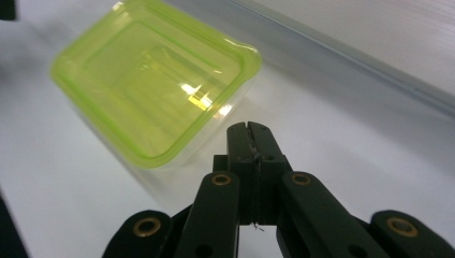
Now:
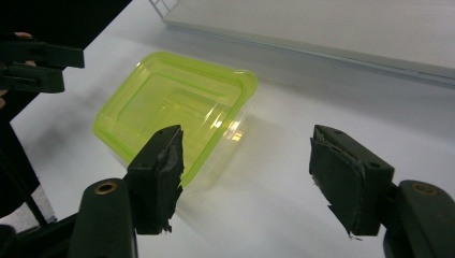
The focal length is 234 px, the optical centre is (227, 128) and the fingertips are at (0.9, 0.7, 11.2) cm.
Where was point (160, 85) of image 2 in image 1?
[144, 39]
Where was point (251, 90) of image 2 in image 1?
[252, 71]
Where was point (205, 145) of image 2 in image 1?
[192, 123]
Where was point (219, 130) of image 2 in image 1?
[209, 109]
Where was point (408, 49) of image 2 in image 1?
[411, 63]
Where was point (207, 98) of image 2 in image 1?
[199, 67]
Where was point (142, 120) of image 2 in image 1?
[113, 74]
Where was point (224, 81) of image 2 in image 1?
[223, 52]
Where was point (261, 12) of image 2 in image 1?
out of view
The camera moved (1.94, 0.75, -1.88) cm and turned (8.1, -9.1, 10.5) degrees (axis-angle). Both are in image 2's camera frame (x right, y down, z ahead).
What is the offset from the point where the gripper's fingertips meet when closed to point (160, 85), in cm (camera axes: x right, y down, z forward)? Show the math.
In image 1: (144, 39)
Lens distortion: small
Corrected for the turn = (144, 39) rotated by (-8.1, 9.1, -10.5) degrees = (175, 90)
Parallax in x = 175 - 160 = 15 px
Pixels from centre = 175 - 227 = -52 px
Depth = (focal length * move right - pixels from centre * move ahead) / parallax = (234 * 1.94 - (-52) * (-1.88)) / 15 = (453.96 - 97.76) / 15 = 356.2 / 15 = 23.7 cm
Right of the camera = (x - centre x) * depth / focal length = (160 - 227) * 23.7 / 234 = -6.8 cm
Down from the camera = (y - centre y) * depth / focal length = (85 - 128) * 23.7 / 234 = -4.4 cm
From the fingertips = (right, down, depth) - fingertips = (-6.8, -4.4, 23.7) - (0.9, 0.7, 11.2) = (-7.7, -5.1, 12.5) cm
Would closing now pinch that exact spot? no
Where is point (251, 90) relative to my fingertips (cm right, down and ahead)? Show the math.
In image 1: (252, 71)
Lens distortion: small
Corrected for the turn = (252, 71) rotated by (-8.1, 9.1, -10.5) degrees = (281, 97)
Parallax in x = 281 - 251 = 30 px
Pixels from centre = 281 - 227 = 54 px
Depth = (focal length * move right - pixels from centre * move ahead) / parallax = (234 * 1.94 - 54 * (-1.88)) / 30 = (453.96 - (-101.52)) / 30 = 555.48 / 30 = 18.5 cm
Right of the camera = (x - centre x) * depth / focal length = (251 - 227) * 18.5 / 234 = 1.9 cm
Down from the camera = (y - centre y) * depth / focal length = (90 - 128) * 18.5 / 234 = -3.0 cm
From the fingertips = (right, down, depth) - fingertips = (1.9, -3.0, 18.5) - (0.9, 0.7, 11.2) = (1.0, -3.7, 7.3) cm
Would closing now pinch that exact spot? no
